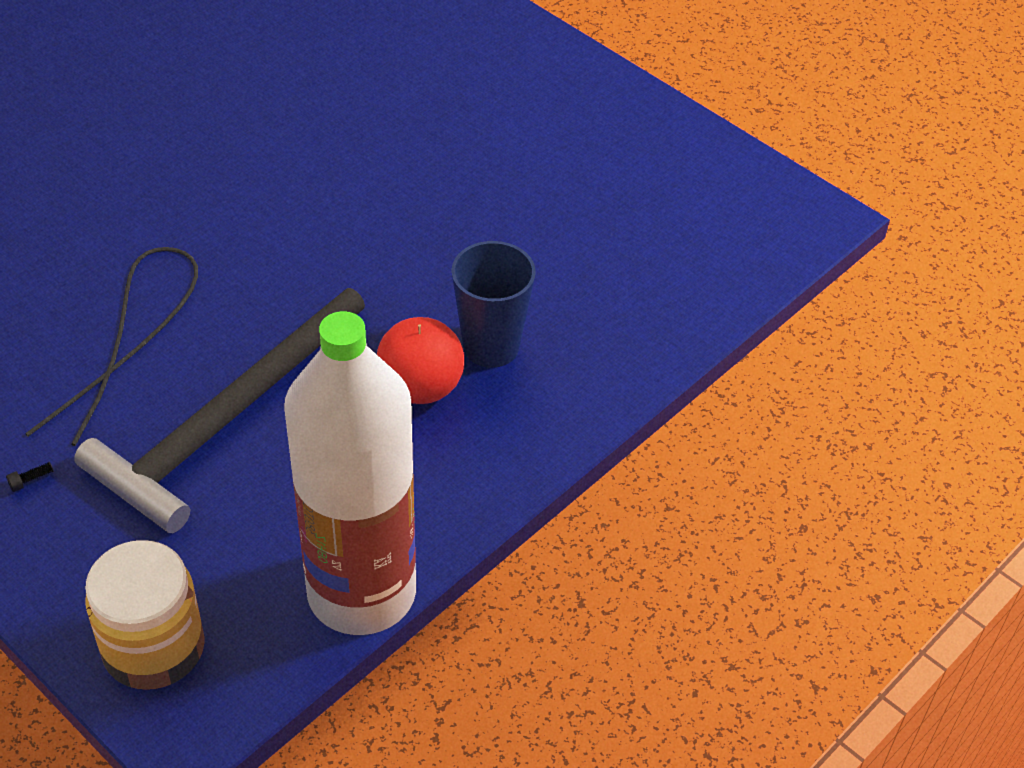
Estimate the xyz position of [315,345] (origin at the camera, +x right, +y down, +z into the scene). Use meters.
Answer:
(-0.176, -0.035, 1.453)

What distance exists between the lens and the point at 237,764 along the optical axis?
3.952 ft

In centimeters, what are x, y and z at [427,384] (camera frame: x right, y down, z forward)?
(-7.2, 0.0, 138.8)

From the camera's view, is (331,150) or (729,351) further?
(331,150)

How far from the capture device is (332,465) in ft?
3.648

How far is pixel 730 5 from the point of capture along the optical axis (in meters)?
2.887

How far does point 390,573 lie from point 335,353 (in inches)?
9.10

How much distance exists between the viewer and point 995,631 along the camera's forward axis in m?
1.070

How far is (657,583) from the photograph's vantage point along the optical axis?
82.26 inches

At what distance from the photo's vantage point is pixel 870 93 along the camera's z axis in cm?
274.0

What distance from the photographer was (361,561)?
120.0 cm

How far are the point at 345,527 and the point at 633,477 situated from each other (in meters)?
1.071

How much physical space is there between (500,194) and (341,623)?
1.711 ft

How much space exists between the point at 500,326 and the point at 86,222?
17.44 inches

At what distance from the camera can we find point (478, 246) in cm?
142.3

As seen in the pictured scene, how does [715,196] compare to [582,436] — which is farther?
[715,196]

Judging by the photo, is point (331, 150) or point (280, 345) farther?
point (331, 150)
